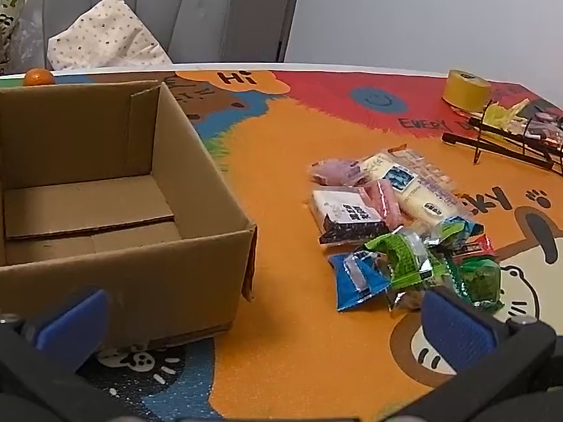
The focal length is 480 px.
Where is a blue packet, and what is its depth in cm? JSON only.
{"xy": [358, 281], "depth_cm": 36.1}
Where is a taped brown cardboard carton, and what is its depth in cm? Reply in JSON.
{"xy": [98, 186], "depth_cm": 42.3}
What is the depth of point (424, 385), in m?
0.312
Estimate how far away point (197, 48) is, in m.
1.164
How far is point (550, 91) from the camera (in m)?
1.014
